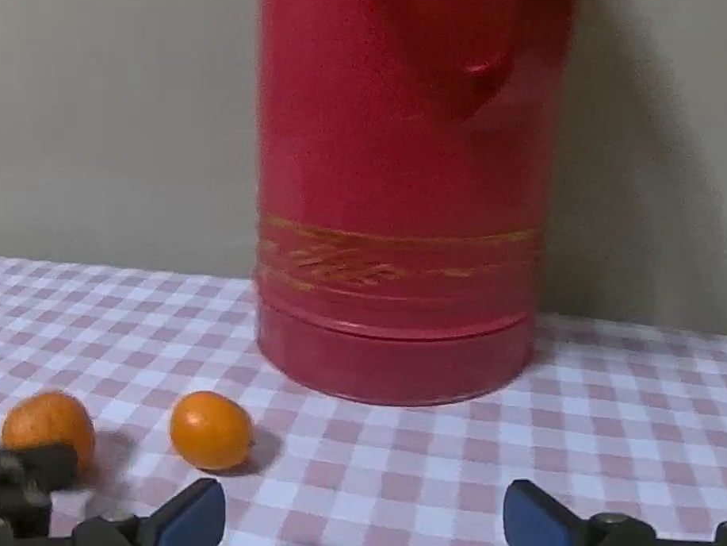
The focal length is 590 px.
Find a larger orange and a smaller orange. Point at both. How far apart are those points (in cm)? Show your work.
Larger orange: at (45, 427), depth ~ 18.8 cm
Smaller orange: at (210, 432), depth ~ 20.9 cm
Gap across the image ~ 5.8 cm
Depth gap = 20.9 - 18.8 = 2.1 cm
Straight-line distance = sqrt(gap across the image**2 + depth gap**2) = sqrt(5.8**2 + 2.1**2) = 6.2 cm
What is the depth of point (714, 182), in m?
0.33
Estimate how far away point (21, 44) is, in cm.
38.5
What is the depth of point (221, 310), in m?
0.35
